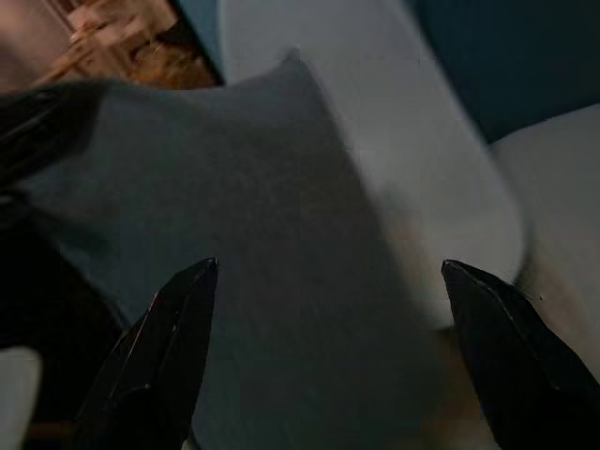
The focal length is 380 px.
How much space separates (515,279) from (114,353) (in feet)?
1.630

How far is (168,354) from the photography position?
0.073 meters

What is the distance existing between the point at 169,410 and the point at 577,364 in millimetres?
79

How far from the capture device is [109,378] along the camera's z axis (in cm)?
6.9

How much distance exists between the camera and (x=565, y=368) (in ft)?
0.230

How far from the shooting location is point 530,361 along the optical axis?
0.237 feet

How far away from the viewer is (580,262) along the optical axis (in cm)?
43.7

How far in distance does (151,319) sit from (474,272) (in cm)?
8.0

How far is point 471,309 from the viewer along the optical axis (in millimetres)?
97

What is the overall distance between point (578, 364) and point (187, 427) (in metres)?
0.080

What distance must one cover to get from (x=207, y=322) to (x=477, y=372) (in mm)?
70

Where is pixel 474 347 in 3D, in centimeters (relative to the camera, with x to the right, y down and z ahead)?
(4.3, 3.1, 9.4)

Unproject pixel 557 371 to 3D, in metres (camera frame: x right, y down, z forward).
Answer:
(0.047, 0.028, 0.069)

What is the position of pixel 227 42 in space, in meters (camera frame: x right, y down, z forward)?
(-0.136, -0.331, 0.703)

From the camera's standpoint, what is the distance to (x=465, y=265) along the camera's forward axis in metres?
0.105

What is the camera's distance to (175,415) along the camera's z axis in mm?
76

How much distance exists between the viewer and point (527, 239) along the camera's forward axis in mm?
497

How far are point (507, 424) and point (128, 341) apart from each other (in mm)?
80
